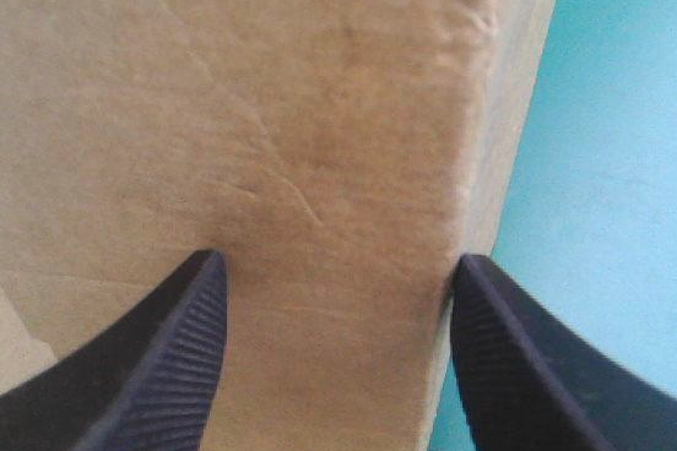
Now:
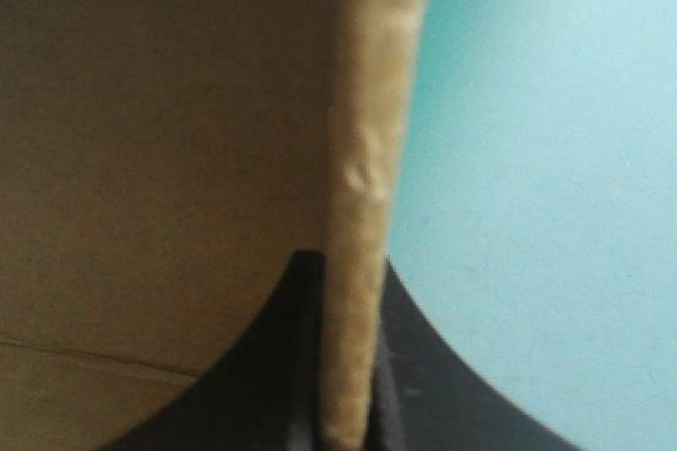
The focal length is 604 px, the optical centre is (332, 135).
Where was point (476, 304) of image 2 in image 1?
[610, 120]
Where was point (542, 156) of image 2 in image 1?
out of view
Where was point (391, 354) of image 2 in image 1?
on the gripper
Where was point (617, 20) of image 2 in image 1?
out of view
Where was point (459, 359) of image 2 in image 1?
on the gripper
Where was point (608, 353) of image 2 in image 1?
out of view
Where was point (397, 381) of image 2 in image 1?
on the gripper
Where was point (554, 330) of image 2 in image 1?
out of view
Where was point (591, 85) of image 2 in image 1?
out of view
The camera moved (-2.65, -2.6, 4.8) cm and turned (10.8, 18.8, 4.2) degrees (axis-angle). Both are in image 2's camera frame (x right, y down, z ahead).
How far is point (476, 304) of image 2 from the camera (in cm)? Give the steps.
Same point in image 1: (610, 120)
Lens distortion: small
With the camera's turn undone = (610, 120) rotated by (-10.8, -18.8, -4.2) degrees = (398, 220)
Parallax in y = 220 − 304 = -84 px
Pixels from centre = 220 − 135 = 85 px
Depth = (focal length × move down − pixels from centre × move ahead) ÷ parallax = (604 × (-2.6) − 85 × 4.8) ÷ (-84) = (-1570.4 − 408) ÷ (-84) = -1978.4 ÷ (-84) = 23.6 cm
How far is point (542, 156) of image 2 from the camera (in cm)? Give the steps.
Same point in image 1: out of view, so can't triangulate
Depth by eye ≈ 29.0 cm
